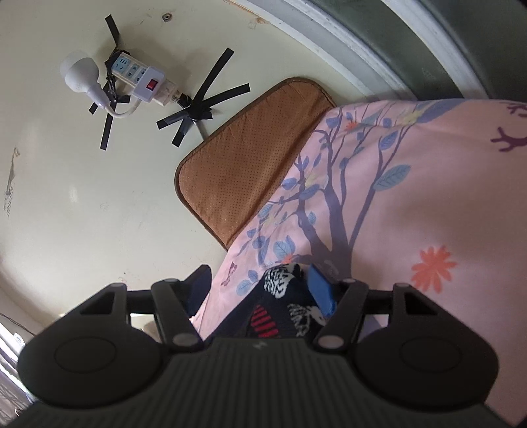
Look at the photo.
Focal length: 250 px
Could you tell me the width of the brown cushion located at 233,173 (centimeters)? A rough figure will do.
roughly 14 cm

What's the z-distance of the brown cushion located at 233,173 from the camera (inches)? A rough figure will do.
Its depth is about 17 in.

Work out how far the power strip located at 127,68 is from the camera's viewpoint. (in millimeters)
Looks like 334 mm.

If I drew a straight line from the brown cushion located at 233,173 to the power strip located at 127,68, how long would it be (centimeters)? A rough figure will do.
Just about 28 cm.

